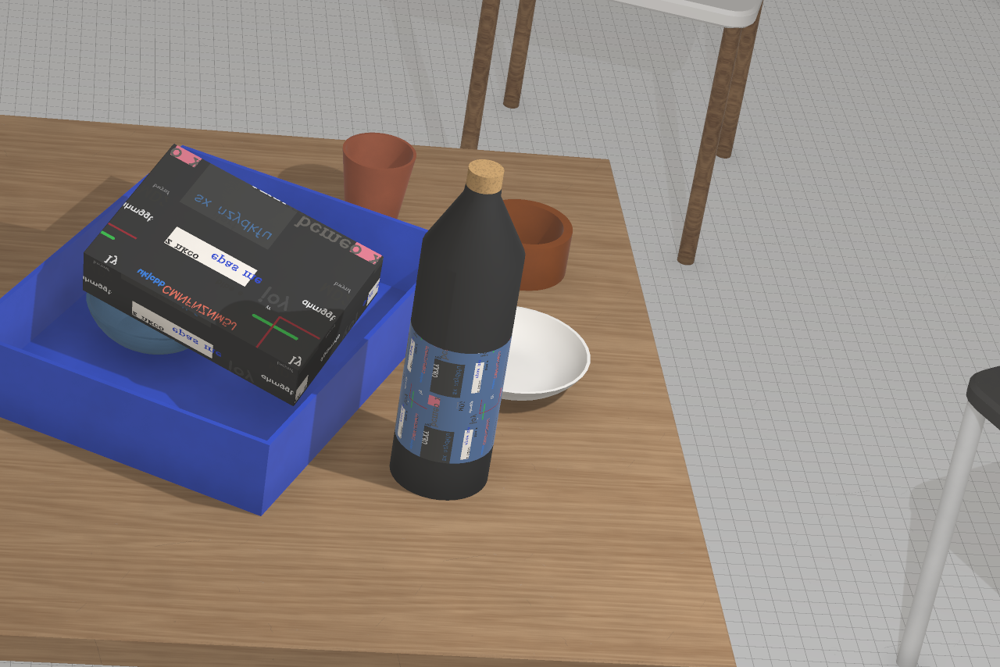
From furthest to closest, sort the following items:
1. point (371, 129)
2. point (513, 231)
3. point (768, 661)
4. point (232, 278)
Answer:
point (371, 129), point (768, 661), point (232, 278), point (513, 231)

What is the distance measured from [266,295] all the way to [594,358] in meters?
0.35

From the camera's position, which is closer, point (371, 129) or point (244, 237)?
point (244, 237)

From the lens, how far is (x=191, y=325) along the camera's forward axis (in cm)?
261.2

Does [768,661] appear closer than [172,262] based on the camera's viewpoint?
No

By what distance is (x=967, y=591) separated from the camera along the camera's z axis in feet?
13.51

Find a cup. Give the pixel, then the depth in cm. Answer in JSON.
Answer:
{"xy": [377, 171], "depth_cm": 287.5}

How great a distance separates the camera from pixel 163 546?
8.068ft

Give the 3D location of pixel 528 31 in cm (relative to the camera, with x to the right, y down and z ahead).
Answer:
(4.9, -51.8, 503.9)

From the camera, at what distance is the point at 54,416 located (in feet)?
8.38

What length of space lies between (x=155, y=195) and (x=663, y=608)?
0.60 metres

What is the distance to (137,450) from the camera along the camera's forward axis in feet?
8.31

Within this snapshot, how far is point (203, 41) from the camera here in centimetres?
516.4

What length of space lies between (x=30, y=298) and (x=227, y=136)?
1.504 ft

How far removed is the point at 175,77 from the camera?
504.1 centimetres

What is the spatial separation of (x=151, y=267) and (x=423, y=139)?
2388mm

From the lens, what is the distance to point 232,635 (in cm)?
237.4

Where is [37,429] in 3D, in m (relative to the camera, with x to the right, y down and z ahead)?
(-0.405, 0.084, 2.570)
